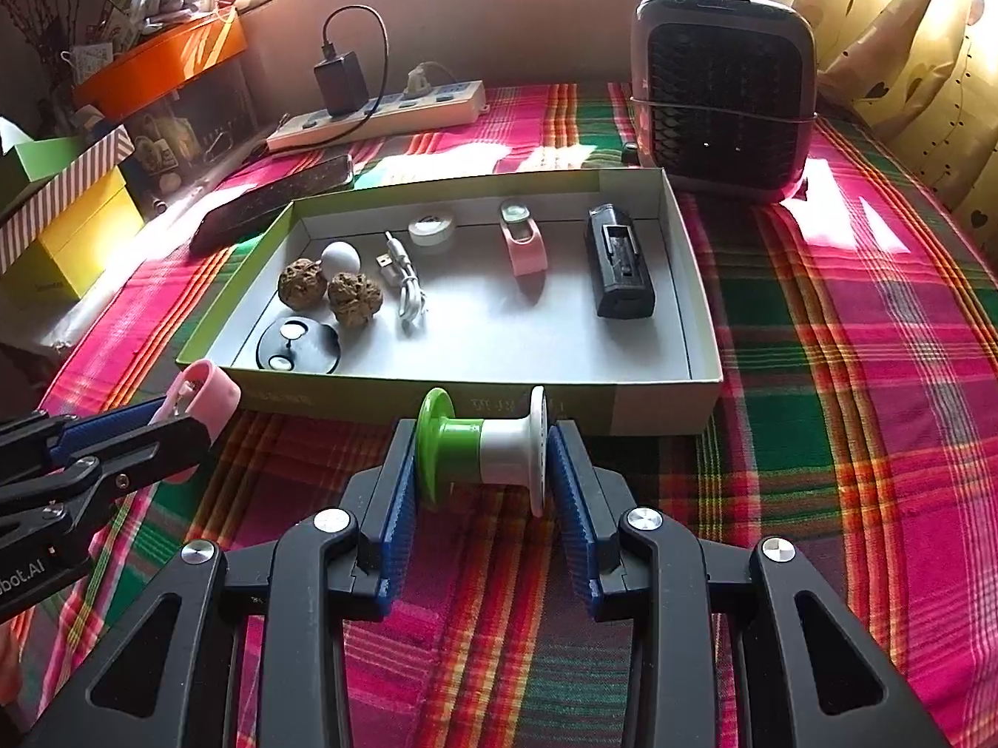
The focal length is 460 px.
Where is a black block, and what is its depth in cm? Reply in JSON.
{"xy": [619, 266], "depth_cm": 20.1}
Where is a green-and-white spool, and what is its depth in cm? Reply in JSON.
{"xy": [486, 439], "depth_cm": 10.4}
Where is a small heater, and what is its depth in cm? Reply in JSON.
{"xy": [722, 97], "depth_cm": 21.3}
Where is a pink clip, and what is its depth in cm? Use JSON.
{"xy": [522, 245], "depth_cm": 22.6}
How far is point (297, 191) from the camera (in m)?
0.358
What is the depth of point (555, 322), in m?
0.212
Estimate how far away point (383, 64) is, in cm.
54.8
